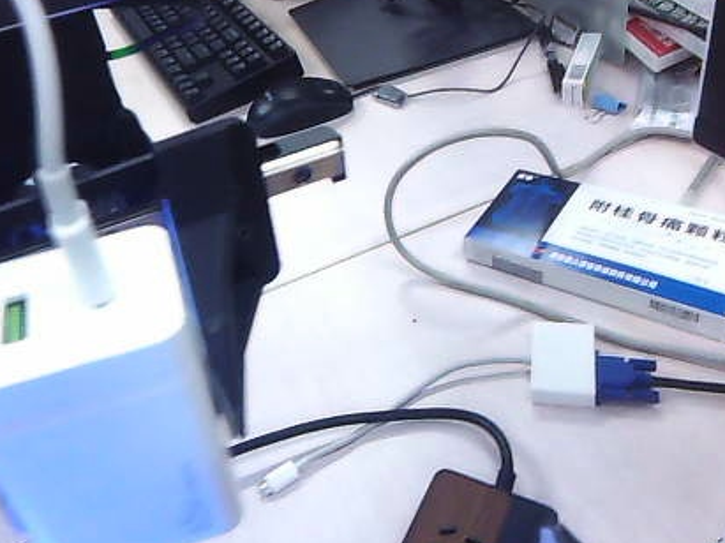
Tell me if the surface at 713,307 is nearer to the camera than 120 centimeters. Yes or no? Yes.
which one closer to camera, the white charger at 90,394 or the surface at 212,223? white charger at 90,394
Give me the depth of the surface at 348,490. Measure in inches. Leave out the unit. 20.1
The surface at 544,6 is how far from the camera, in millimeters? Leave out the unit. 868
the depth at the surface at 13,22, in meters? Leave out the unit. 0.181
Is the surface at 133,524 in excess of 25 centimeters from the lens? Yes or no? No.
